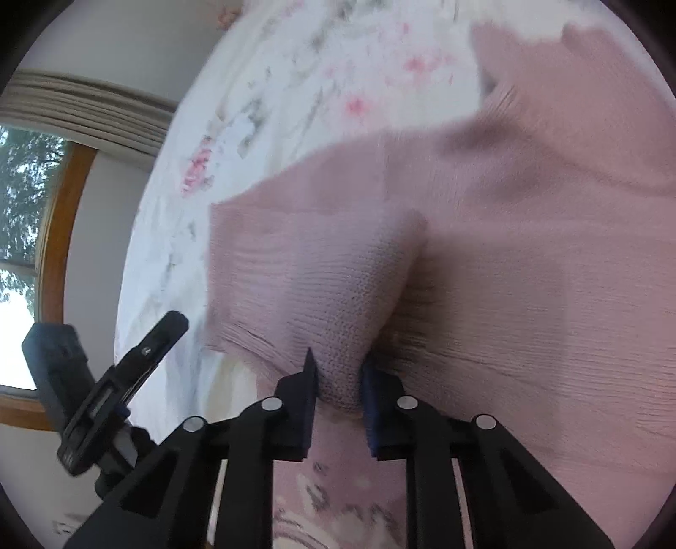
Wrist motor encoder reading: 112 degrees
Q1. the depth at the spot at x=399, y=100 (cm)?
A1. The depth is 15.1 centimeters.

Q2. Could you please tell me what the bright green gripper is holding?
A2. The gripper is black, not green; it's holding pink knitted fabric.

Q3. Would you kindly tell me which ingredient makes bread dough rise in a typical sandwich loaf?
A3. Yeast

Q4. Looking at this photo, is the spot at x=137, y=197 farther from the camera than the pink knit sweater at x=507, y=254?
A4. yes

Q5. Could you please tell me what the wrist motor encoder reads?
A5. 112 degrees

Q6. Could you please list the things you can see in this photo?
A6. A pink knitted garment, floral fabric beneath it, a black gripper, a wood-framed window and a folded or rolled window covering are in view.

Q7. From this vantage point, how far off is the spot at x=276, y=273 (cm)?
A7. Around 17.4 centimeters.

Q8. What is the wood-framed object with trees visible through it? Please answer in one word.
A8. Window

